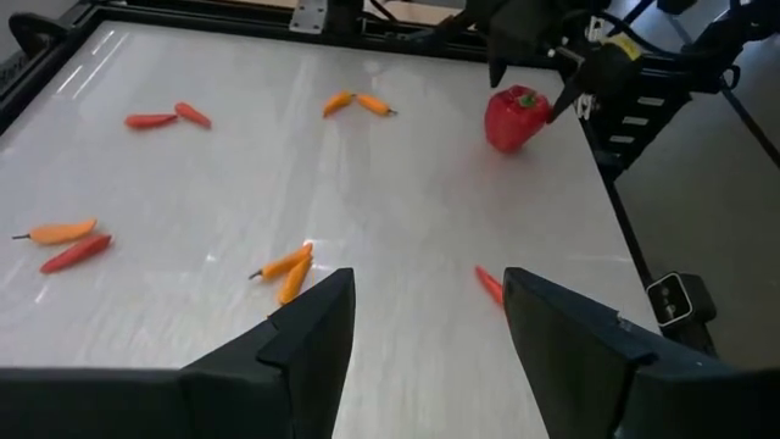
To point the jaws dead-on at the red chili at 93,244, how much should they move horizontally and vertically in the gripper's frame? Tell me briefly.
Shift 29.1 centimetres to the left and 8.8 centimetres down.
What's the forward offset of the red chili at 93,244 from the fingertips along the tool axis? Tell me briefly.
23.9 centimetres along the approach axis.
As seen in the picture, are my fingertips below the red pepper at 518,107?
Yes.
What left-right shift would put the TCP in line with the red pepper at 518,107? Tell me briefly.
Looks like 13.5 centimetres to the right.
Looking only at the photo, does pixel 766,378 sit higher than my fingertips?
No.
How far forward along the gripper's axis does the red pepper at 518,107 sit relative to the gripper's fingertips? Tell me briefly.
Estimated 38.4 centimetres.
